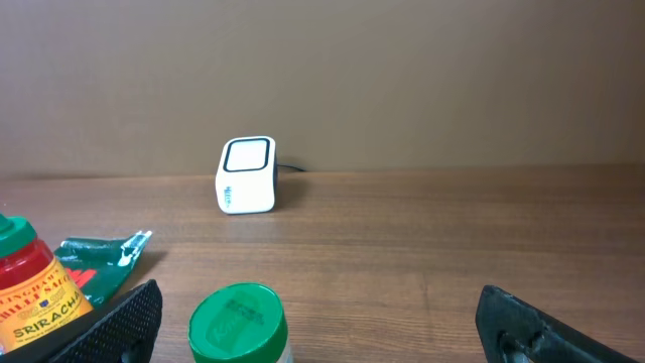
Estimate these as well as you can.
- Which border of the image, right or left, is nearer to the green packet near (97, 260)?
- Left.
- With one ping from a sonar on the camera, would it pick up the echo off the green packet near (97, 260) after the one off the bottle near (43, 301)?
- Yes.
- Which way does the green packet near (97, 260) travel if it's shoved outward, away from the photo's middle, right or left?
- Left.
- Would nudging the bottle near (43, 301) a little to the right in the camera's view make the gap between the bottle near (43, 301) and the gripper larger or smaller?
- Smaller.
- If the two vertical halves of the frame changed places, would the bottle near (43, 301) be found to the left of the centre line?
- No.
